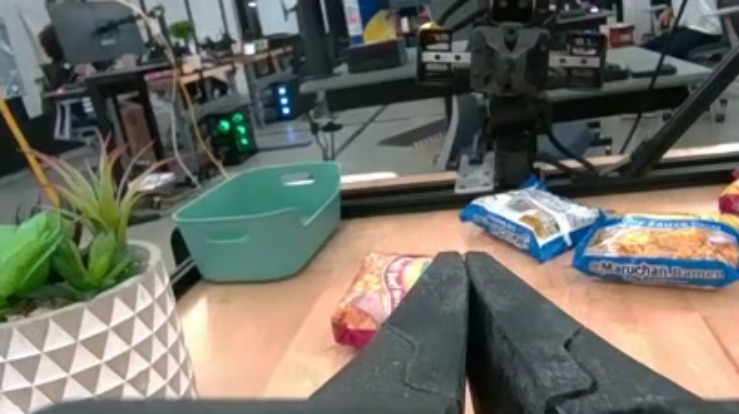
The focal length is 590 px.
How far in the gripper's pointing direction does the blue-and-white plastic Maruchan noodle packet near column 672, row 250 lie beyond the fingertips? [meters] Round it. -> 0.34
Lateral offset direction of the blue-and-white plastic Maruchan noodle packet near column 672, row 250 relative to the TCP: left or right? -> right
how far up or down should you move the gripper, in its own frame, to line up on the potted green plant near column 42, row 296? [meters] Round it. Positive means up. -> -0.12
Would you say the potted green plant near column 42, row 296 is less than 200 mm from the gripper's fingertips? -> No
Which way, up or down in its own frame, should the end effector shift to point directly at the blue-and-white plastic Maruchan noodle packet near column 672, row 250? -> down
